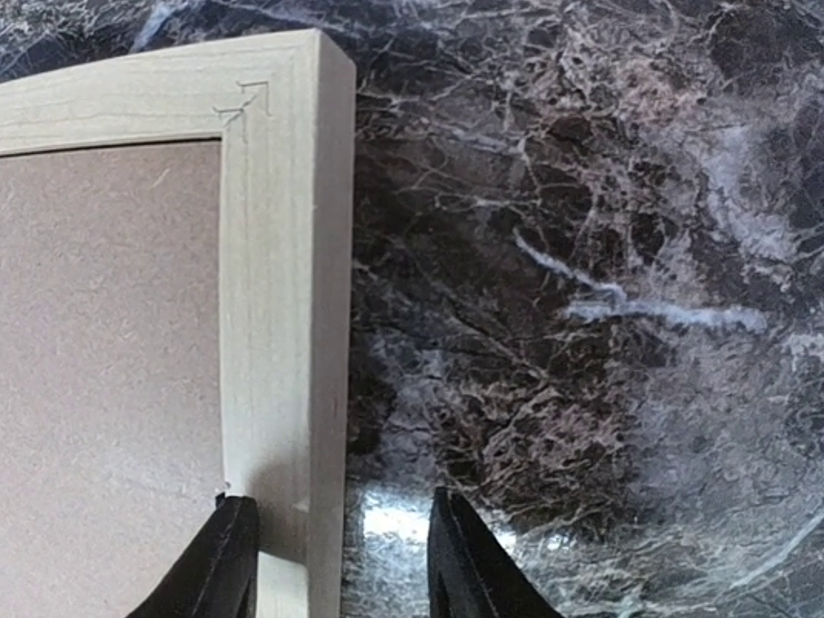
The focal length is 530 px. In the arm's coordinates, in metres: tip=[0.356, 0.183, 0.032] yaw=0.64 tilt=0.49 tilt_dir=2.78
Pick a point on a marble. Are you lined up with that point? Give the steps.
Marble: at (599, 272)
Where the gripper would land: (369, 472)
Gap right in the picture ≈ 0.048 m
Gap up in the picture ≈ 0.046 m
Picture right, in the arm's axes = (cos(yaw), sin(yaw)) = (cos(0.64), sin(0.64)) = (0.802, 0.597)
Picture up, in the arm's axes = (-sin(yaw), cos(yaw)) = (-0.597, 0.802)
Move = gap right × picture right + gap up × picture up = 0.048 × (0.802, 0.597) + 0.046 × (-0.597, 0.802) = (0.011, 0.066) m
Goal = tip + move = (0.356, 0.183) + (0.011, 0.066) = (0.367, 0.249) m
Distance to move = √(0.011² + 0.066²) = 0.067 m
Lined up (within 0.02 m)? 0.067 ≥ 0.02, so no
